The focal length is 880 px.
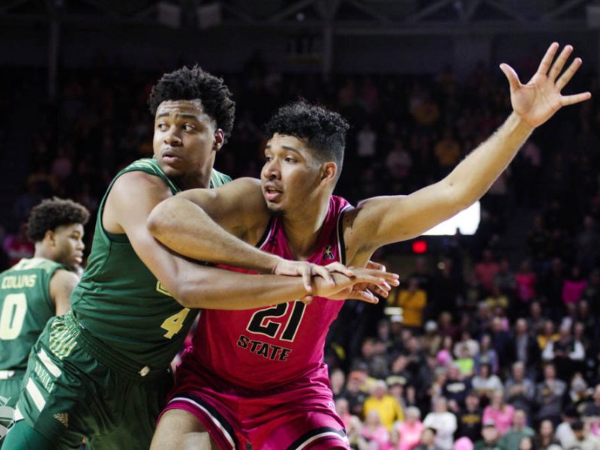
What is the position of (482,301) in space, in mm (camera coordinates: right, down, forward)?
(2918, 1216, 14117)

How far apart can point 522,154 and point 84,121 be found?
8.59m

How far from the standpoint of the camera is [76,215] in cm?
605

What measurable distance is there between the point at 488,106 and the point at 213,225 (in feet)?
48.7

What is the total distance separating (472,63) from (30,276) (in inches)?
603

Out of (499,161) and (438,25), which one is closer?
(499,161)

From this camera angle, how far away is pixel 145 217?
12.9ft

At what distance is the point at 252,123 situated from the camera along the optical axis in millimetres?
17607

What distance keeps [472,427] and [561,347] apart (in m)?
2.05

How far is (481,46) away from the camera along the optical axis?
766 inches

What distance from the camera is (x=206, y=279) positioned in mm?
3599

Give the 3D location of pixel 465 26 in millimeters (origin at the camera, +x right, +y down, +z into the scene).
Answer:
(3593, -4311, 19197)

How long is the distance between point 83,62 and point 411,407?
12634 mm

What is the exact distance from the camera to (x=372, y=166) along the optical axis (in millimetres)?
16550

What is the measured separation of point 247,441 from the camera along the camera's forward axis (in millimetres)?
4257

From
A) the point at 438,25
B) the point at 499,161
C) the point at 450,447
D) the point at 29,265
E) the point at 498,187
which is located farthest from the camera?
the point at 438,25

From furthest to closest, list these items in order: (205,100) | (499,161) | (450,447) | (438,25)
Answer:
(438,25) → (450,447) → (205,100) → (499,161)

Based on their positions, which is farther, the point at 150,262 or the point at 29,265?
the point at 29,265

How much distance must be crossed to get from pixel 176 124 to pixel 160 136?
0.32 ft

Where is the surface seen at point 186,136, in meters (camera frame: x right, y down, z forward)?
(-0.56, -0.43, 4.35)

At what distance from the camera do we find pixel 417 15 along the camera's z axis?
1885 cm

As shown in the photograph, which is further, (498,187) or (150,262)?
(498,187)

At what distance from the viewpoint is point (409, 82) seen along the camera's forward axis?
62.9 feet
